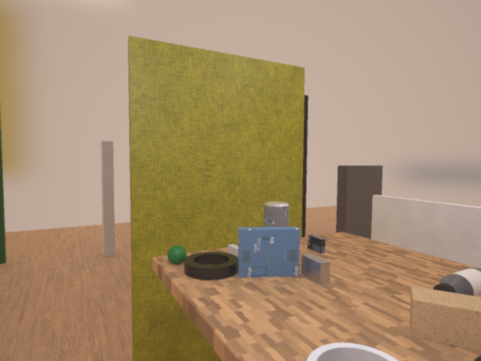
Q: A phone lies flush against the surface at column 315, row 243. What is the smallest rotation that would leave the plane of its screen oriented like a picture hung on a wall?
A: Approx. 0 degrees.
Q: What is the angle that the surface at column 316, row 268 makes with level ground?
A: Approx. 90 degrees.
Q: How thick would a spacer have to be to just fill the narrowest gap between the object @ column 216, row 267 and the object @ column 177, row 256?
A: Approx. 1.0 centimeters.
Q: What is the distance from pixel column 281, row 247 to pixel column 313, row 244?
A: Approx. 22.5 centimeters.
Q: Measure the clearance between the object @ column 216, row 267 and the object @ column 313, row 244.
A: Approx. 23.6 centimeters.
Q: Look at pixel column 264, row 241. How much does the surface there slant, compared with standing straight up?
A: Approx. 0 degrees.
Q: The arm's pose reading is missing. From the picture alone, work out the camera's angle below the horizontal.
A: Approx. 4 degrees.
